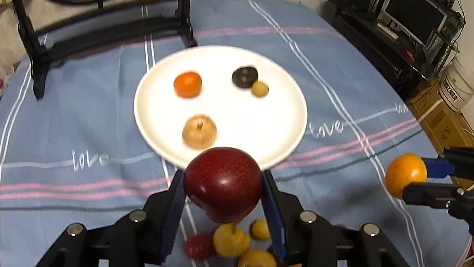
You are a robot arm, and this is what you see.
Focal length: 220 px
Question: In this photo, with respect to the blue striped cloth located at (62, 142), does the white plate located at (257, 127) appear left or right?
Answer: Right

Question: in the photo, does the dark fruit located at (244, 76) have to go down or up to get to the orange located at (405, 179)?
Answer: Down

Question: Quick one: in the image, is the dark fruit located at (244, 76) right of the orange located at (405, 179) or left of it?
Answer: Left

